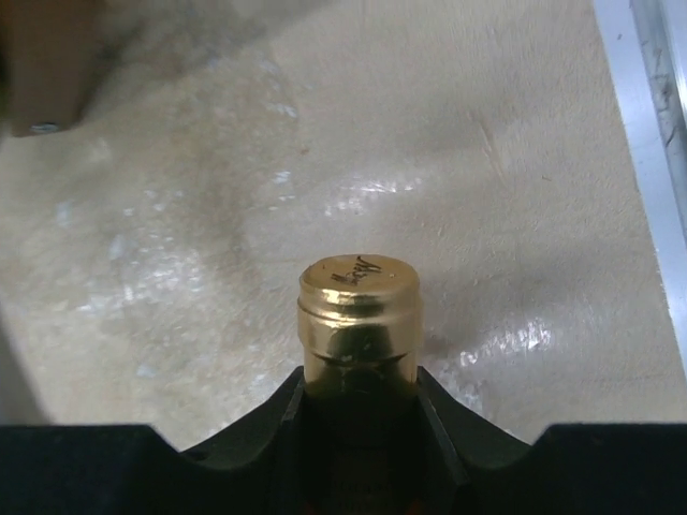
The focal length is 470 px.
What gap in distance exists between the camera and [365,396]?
0.347 ft

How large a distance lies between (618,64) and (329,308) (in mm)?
134

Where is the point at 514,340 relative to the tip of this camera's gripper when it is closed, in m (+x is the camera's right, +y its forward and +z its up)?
(0.060, 0.031, 0.006)

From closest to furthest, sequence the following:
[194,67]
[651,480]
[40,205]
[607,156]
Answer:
[651,480] < [607,156] < [194,67] < [40,205]

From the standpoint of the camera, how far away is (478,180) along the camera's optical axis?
0.168 metres

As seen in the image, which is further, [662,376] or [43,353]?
[43,353]

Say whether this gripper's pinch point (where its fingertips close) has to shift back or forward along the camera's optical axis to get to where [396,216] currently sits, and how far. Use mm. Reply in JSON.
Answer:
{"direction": "forward", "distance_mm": 31}

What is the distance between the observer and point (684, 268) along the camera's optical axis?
162 mm

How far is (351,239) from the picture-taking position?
0.181m

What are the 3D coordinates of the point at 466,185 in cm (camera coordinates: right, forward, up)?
(4.5, 16.9, 2.7)

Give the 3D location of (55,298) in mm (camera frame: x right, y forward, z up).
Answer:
(-127, 212, -18)

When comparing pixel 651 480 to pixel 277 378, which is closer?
pixel 651 480

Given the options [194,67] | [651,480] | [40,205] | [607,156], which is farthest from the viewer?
[40,205]

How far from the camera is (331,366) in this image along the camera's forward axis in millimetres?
106

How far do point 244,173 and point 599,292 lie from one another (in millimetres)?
142

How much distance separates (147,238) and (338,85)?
0.100 m

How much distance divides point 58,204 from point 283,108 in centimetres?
10.7

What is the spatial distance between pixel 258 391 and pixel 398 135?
0.121m

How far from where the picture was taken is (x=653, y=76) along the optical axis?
0.503ft

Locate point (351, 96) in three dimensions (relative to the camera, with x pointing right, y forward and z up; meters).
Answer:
(0.003, 0.171, 0.059)

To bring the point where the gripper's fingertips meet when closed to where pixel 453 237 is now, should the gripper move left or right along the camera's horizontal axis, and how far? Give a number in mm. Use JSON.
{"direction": "right", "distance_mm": 35}

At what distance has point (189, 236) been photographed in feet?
0.636

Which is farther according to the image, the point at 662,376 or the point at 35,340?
the point at 35,340

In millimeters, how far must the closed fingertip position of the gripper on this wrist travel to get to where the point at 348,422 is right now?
38

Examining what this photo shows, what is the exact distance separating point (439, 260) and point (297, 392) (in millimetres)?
88

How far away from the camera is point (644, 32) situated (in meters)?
0.152

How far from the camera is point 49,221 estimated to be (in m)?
0.205
